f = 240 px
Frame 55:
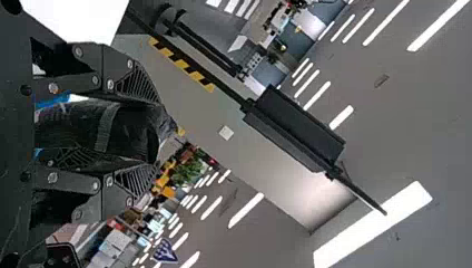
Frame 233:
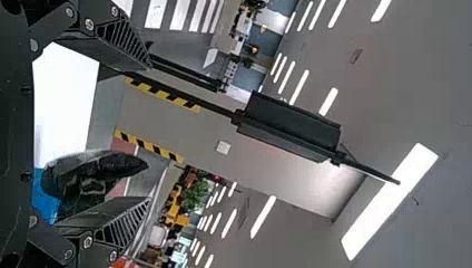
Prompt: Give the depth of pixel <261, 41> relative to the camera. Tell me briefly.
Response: I'd say 31.6 feet.

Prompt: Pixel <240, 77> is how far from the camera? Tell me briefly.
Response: 33.2 feet from the camera.

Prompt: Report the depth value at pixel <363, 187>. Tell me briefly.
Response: 7.9 feet.

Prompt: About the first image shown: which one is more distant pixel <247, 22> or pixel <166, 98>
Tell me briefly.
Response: pixel <247, 22>

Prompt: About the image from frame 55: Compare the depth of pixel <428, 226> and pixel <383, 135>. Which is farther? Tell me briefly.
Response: Pixel <383, 135>.

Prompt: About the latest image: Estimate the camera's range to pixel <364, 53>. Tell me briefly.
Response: Somewhere near 11.7 feet.

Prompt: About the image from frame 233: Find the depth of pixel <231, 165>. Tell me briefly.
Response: Its depth is about 8.1 feet.

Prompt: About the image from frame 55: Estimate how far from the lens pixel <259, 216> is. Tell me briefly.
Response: Estimated at 13.6 feet.

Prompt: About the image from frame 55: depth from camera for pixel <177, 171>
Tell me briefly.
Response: 29.4 feet or so.

